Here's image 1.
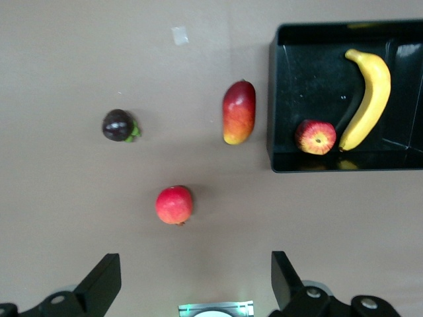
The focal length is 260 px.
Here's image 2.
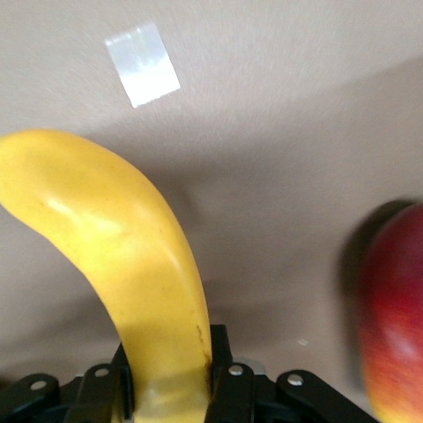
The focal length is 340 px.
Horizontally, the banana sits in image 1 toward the right.
